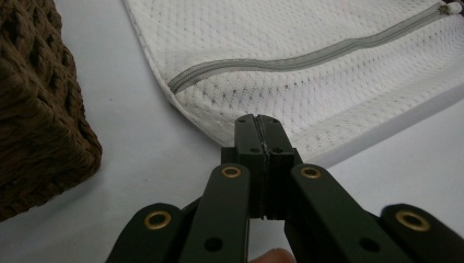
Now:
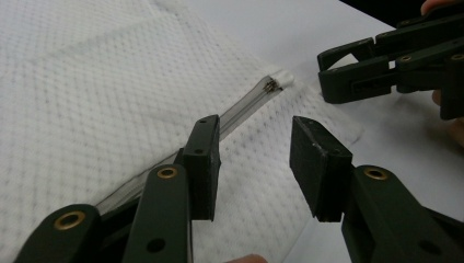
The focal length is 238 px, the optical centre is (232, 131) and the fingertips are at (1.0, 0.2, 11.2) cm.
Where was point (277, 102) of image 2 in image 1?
[442, 24]
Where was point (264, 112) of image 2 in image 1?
[426, 30]
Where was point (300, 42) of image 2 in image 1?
out of view
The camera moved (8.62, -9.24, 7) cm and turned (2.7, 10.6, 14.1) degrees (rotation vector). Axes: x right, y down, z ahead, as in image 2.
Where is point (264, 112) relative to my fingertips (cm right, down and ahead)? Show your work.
In image 1: (426, 30)
Lens distortion: small
With the camera's turn undone = (426, 30) rotated by (-2.7, -10.6, -14.1) degrees = (335, 20)
Parallax in y = 20 - 112 = -92 px
Pixels from centre = 20 - 131 = -111 px
Depth = (focal length · move down - pixels from centre · move ahead) / parallax = (238 · (-9.24) - (-111) · 7) / (-92) = (-2199.12 - (-777)) / (-92) = -1422.12 / (-92) = 15.5 cm
Right of the camera = (x - centre x) · depth / focal length = (264 - 232) · 15.5 / 238 = 2.1 cm
Down from the camera = (y - centre y) · depth / focal length = (112 - 131) · 15.5 / 238 = -1.2 cm
Offset = (right, down, depth) - fingertips = (2.1, -1.2, 15.5) - (1.0, 0.2, 11.2) = (1.1, -1.4, 4.3) cm
Would closing now pinch that exact spot? no
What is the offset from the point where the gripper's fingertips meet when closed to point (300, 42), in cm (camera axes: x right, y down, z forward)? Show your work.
In image 1: out of view, so can't triangulate
Depth ≈ 24.3 cm
Right of the camera = (x - centre x) · depth / focal length = (300 - 232) · 24.3 / 238 = 6.9 cm
Down from the camera = (y - centre y) · depth / focal length = (42 - 131) · 24.3 / 238 = -9.1 cm
Offset = (right, down, depth) - fingertips = (6.9, -9.1, 24.3) - (1.0, 0.2, 11.2) = (5.9, -9.3, 13.1) cm
Would closing now pinch that exact spot? no
